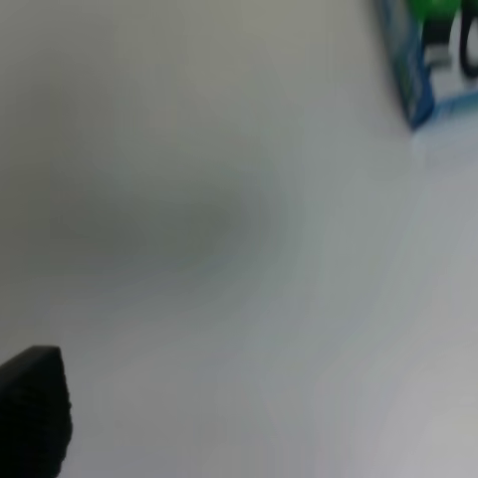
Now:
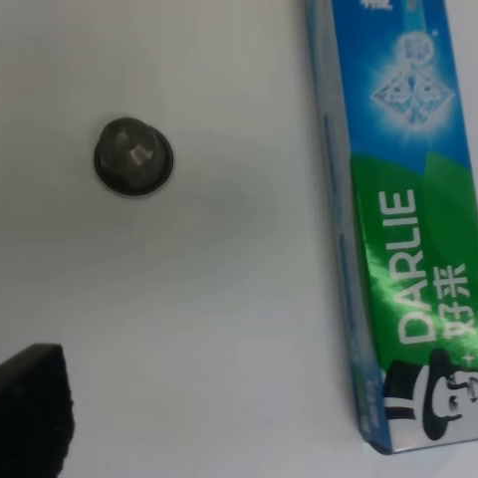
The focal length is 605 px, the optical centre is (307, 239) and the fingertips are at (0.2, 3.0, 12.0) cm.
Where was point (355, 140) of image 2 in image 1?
out of view
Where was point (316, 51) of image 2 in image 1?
out of view
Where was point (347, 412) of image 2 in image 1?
[395, 107]
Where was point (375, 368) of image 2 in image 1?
[413, 32]
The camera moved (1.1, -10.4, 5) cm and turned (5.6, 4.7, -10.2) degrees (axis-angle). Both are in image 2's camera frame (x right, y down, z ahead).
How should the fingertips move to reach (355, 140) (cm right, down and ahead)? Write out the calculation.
In image 1: out of view, so can't triangulate
Estimated depth ≈ 25.9 cm
Right of the camera = (x - centre x) * depth / focal length = (355 - 307) * 25.9 / 605 = 2.1 cm
Down from the camera = (y - centre y) * depth / focal length = (140 - 239) * 25.9 / 605 = -4.2 cm
From the fingertips = (right, down, depth) - fingertips = (2.1, -4.2, 25.9) - (0.2, 3.0, 12.0) = (1.9, -7.2, 13.9) cm
Between the fingers? no
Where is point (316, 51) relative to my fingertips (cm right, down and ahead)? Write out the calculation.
In image 1: out of view, so can't triangulate
Estimated depth ≈ 29.9 cm
Right of the camera = (x - centre x) * depth / focal length = (316 - 307) * 29.9 / 605 = 0.4 cm
Down from the camera = (y - centre y) * depth / focal length = (51 - 239) * 29.9 / 605 = -9.3 cm
From the fingertips = (right, down, depth) - fingertips = (0.4, -9.3, 29.9) - (0.2, 3.0, 12.0) = (0.2, -12.3, 17.9) cm
Between the fingers? no
